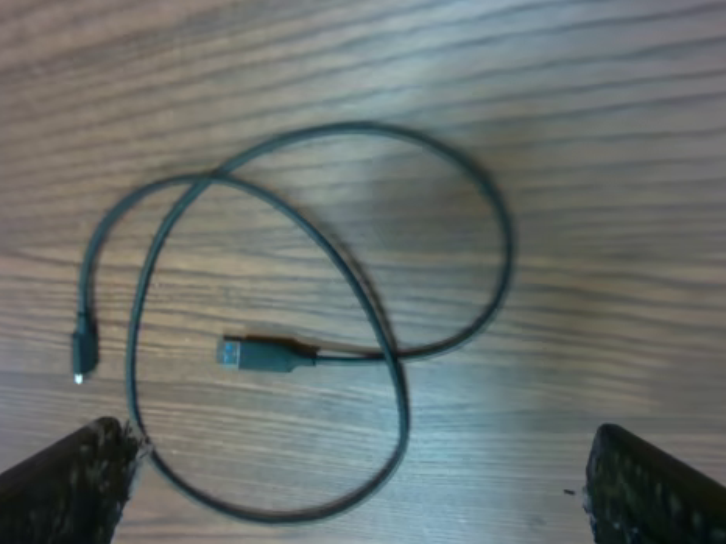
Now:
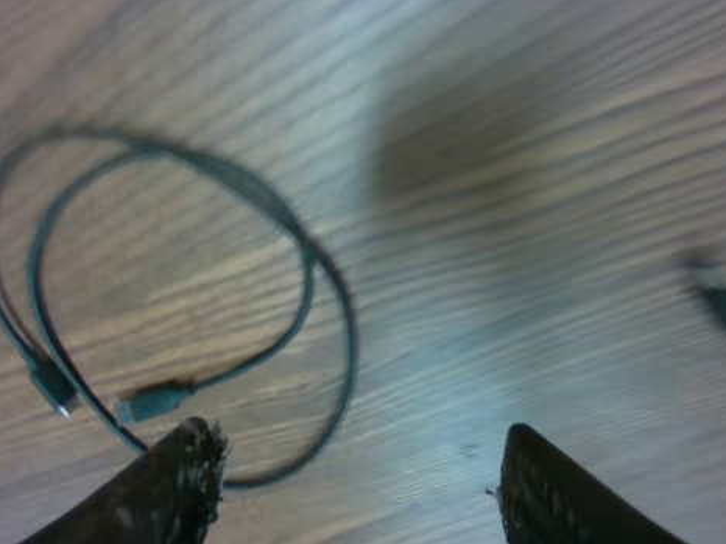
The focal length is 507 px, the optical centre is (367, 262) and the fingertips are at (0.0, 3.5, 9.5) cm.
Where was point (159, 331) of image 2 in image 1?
[282, 288]
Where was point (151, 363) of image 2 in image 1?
[254, 317]
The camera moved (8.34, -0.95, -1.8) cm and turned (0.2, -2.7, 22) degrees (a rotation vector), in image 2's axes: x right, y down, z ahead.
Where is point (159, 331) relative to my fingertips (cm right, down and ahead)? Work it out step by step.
Match in image 1: (282, 288)
Lens distortion: small
Without the rotation = (282, 288) rotated by (-0.2, 2.7, -22) degrees = (322, 315)
Parallax in x = 322 - 159 = 163 px
Pixels from centre = 322 - 367 = -45 px
Depth = (focal length · move right - pixels from centre · move ahead) / parallax = (507 · 8.34 - (-45) · (-1.8)) / 163 = (4228.38 - 81) / 163 = 4147.38 / 163 = 25.4 cm
Right of the camera = (x - centre x) · depth / focal length = (159 - 367) · 25.4 / 507 = -10.4 cm
Down from the camera = (y - centre y) · depth / focal length = (331 - 262) · 25.4 / 507 = 3.5 cm
Offset = (right, down, depth) - fingertips = (-10.4, 3.5, 25.4) - (0.0, 3.5, 9.5) = (-10.4, 0.0, 15.9) cm
Between the fingers? no
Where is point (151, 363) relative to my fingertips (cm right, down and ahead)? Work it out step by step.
Match in image 1: (254, 317)
Lens distortion: small
Without the rotation = (254, 317) rotated by (-0.2, 2.7, -22) degrees = (307, 352)
Parallax in x = 307 - 151 = 156 px
Pixels from centre = 307 - 367 = -60 px
Depth = (focal length · move right - pixels from centre · move ahead) / parallax = (507 · 8.34 - (-60) · (-1.8)) / 156 = (4228.38 - 108) / 156 = 4120.38 / 156 = 26.4 cm
Right of the camera = (x - centre x) · depth / focal length = (151 - 367) · 26.4 / 507 = -11.2 cm
Down from the camera = (y - centre y) · depth / focal length = (363 - 262) · 26.4 / 507 = 5.3 cm
Offset = (right, down, depth) - fingertips = (-11.2, 5.3, 26.4) - (0.0, 3.5, 9.5) = (-11.2, 1.8, 16.9) cm
Between the fingers? no
